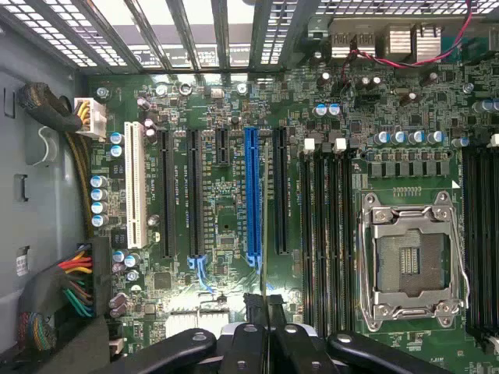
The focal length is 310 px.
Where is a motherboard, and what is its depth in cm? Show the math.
Pixel: (306, 185)
Opposite edges: (99, 216), (464, 216)
Span in pixels = 464 − 99 = 365 px
Physical span ≈ 26.9 cm
Distance from the camera = focal length × physical span / span in pixels = 310 × 26.9 / 365 = 22.8 cm
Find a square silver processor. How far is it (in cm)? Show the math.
Pixel: (409, 241)
Opposite edges: (410, 206), (415, 318)
Span in pixels = √((415 − 410)² + (318 − 206)²) = 112 px
Physical span ≈ 8.4 cm
Distance from the camera = focal length × physical span / span in pixels = 310 × 8.4 / 112 = 23.2 cm
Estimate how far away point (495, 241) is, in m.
0.23
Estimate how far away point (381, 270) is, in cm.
22.7
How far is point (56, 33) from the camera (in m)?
0.17
